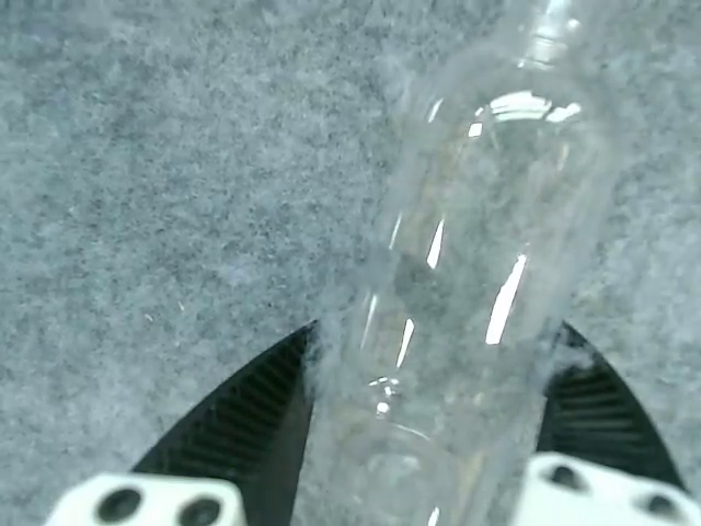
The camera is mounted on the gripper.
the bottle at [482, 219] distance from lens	11 cm.
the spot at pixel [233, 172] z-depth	12 cm.
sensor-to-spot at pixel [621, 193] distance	12 cm.
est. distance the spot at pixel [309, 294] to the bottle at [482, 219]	5 cm.
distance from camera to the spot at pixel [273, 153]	12 cm.
